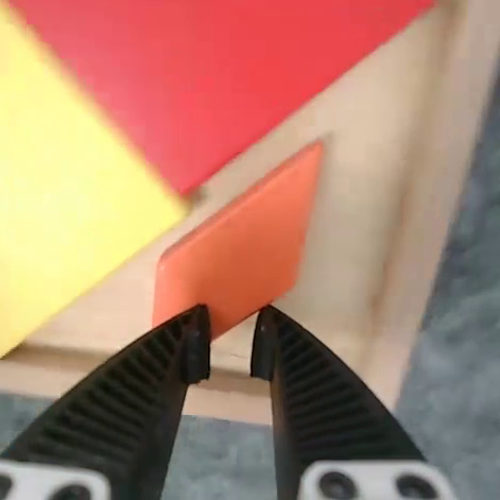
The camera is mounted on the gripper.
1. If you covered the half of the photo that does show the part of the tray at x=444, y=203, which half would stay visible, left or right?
left
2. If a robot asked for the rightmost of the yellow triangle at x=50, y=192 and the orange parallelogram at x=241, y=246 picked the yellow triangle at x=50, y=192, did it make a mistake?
yes
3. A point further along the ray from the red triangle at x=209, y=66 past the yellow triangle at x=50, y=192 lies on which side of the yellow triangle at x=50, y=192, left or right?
left
